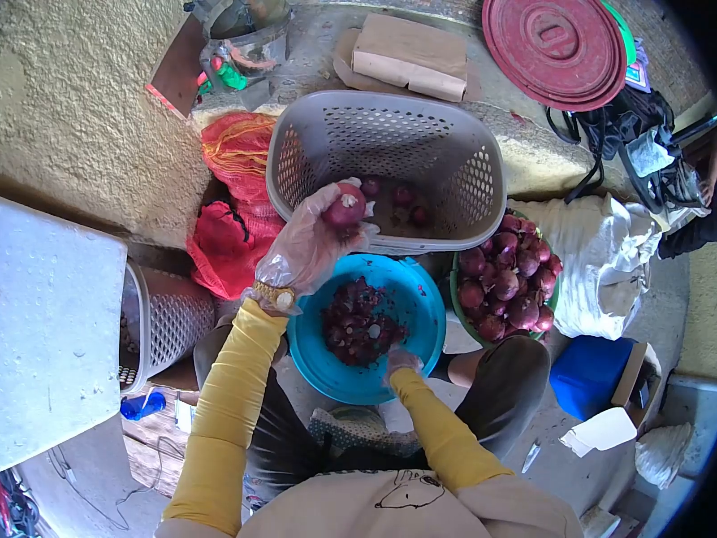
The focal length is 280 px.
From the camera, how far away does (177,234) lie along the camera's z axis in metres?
0.612

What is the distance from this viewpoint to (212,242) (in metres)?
0.716

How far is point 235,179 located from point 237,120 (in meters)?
0.152

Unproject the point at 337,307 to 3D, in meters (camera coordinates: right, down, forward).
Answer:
(-0.064, 0.117, 0.835)

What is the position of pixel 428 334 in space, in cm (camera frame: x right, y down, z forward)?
(19.3, 17.6, 72.1)

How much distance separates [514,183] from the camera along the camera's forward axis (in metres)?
0.772

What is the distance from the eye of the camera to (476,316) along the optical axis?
1.897 feet

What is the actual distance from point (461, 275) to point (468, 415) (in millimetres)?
289

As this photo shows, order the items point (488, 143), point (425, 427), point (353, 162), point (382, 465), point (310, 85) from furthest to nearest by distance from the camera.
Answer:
point (353, 162), point (310, 85), point (488, 143), point (425, 427), point (382, 465)

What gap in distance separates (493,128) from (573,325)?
0.620 meters

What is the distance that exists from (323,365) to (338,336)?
0.105 m

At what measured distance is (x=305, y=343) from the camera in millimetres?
693

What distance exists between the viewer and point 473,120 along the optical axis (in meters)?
0.494

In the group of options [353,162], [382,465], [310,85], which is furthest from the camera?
[353,162]

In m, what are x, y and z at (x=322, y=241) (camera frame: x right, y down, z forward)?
(-0.044, -0.033, 0.340)

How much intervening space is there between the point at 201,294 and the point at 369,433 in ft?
1.978

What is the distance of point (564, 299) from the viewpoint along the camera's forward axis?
2.140 ft

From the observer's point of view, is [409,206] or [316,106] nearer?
[316,106]

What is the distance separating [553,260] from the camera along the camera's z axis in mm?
548

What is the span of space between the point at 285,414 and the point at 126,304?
2.100ft

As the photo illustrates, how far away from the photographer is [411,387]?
0.485 meters

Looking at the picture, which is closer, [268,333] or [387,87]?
[268,333]
